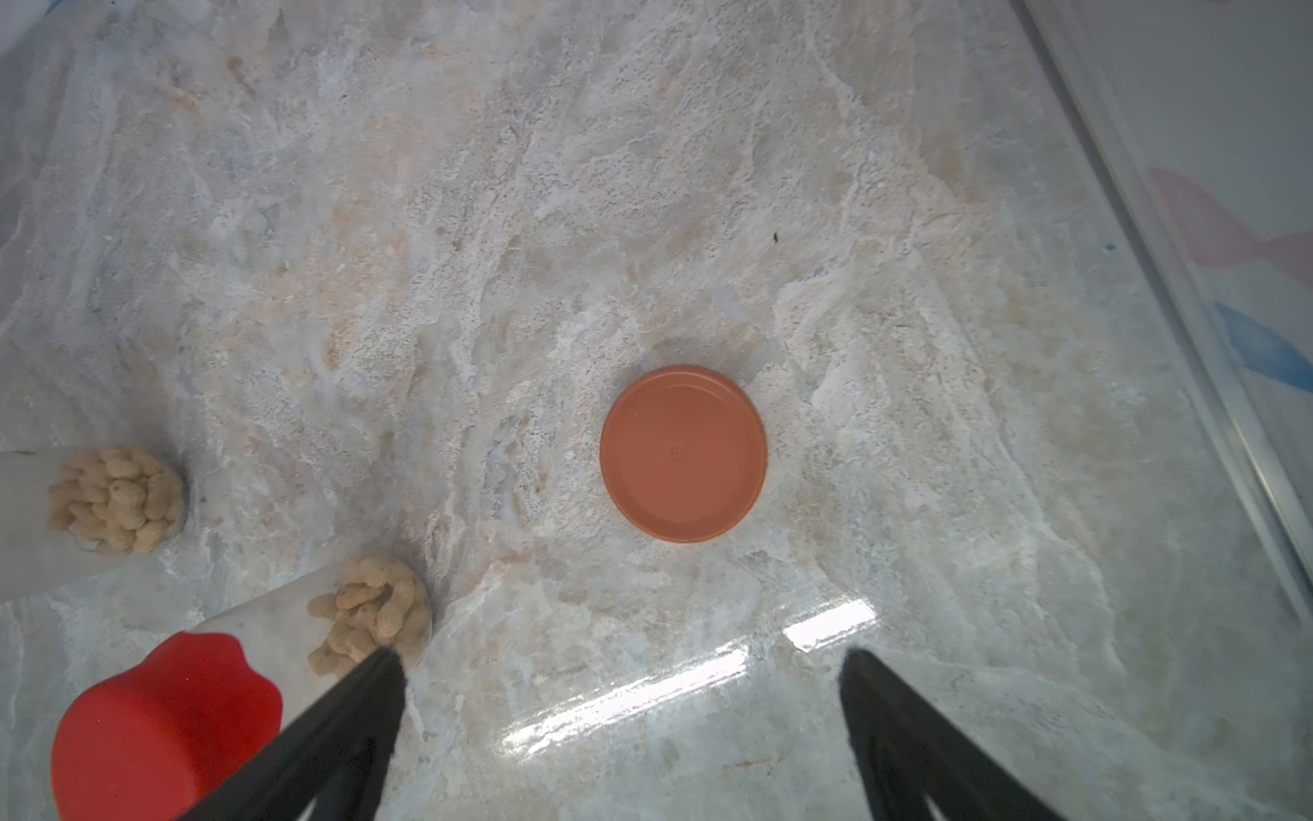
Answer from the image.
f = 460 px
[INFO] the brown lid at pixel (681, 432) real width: 3.2 inches.
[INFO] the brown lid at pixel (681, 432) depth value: 8.8 inches.
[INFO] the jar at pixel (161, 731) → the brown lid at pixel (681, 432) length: 8.3 inches.
